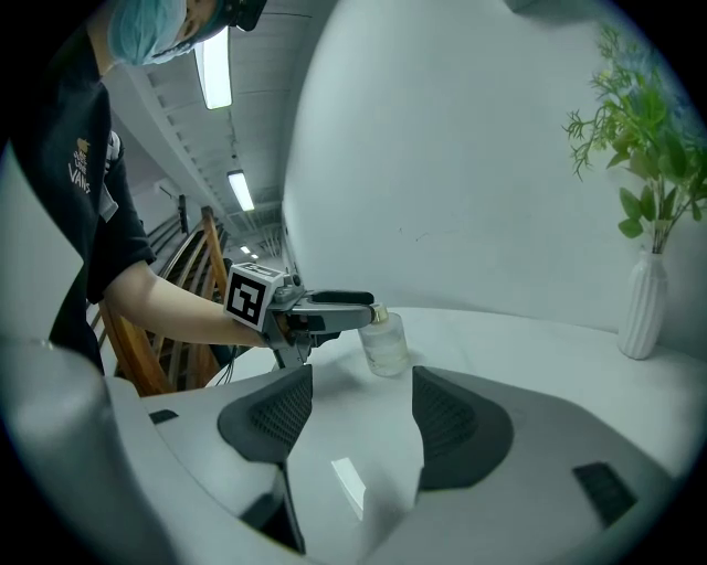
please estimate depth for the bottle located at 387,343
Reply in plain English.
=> About 23 cm.
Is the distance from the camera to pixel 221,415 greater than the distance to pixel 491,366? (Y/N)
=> N
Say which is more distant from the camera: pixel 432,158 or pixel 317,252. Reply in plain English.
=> It's pixel 317,252.
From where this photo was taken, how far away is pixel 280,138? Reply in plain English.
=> I'd say 167 cm.
